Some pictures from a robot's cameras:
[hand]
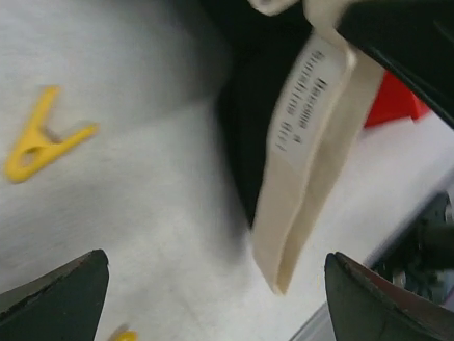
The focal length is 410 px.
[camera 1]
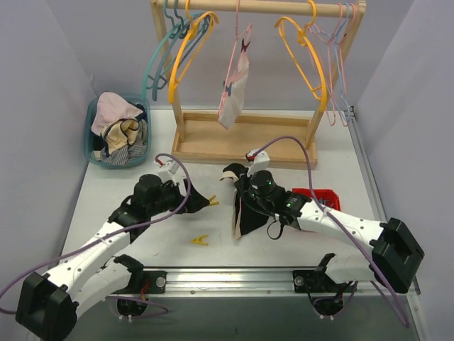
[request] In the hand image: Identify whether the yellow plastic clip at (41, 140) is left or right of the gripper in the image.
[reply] Left.
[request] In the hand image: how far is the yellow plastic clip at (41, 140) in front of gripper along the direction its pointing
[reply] About 94 millimetres.
